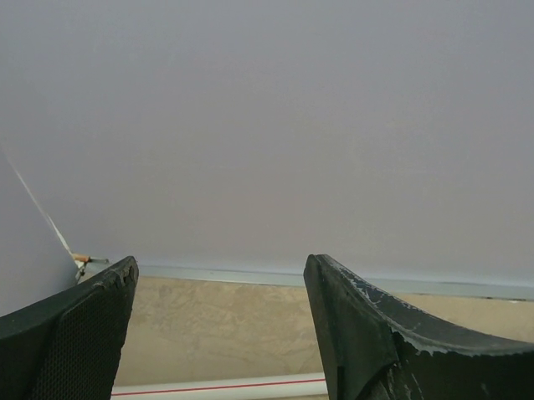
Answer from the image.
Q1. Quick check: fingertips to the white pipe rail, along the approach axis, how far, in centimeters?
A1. 6.0 centimetres ahead.

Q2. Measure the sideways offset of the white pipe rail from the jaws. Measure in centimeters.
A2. 8.3 centimetres to the right, approximately.

